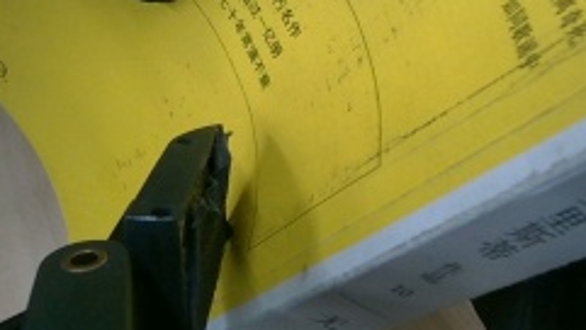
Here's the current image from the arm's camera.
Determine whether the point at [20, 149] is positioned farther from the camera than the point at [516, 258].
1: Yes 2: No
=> 1
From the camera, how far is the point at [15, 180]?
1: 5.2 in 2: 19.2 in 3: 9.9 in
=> 3
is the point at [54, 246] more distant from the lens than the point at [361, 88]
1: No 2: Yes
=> 2
